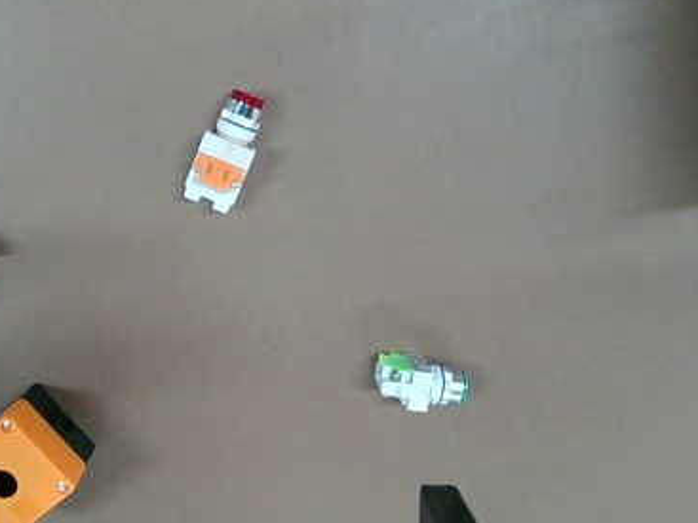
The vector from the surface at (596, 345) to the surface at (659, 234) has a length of 9.1 centimeters.
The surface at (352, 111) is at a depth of 51.5 centimeters.
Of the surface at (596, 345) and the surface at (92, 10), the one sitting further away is the surface at (596, 345).
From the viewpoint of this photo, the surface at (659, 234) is 55.8 centimeters away.
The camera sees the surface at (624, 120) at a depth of 53.6 centimeters.
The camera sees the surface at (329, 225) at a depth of 53.3 centimeters.
